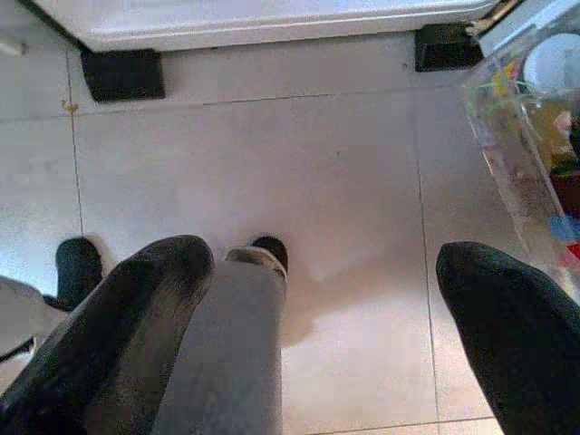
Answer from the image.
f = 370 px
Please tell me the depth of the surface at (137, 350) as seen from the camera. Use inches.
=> Around 2.5 inches.
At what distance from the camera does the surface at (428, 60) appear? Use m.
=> Around 0.593 metres.
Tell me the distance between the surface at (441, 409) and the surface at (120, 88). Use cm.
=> Around 74.6 centimetres.
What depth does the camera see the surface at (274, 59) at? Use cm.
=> Around 58.3 centimetres.
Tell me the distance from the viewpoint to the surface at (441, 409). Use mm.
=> Around 625 millimetres.
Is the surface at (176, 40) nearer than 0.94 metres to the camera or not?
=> Yep.
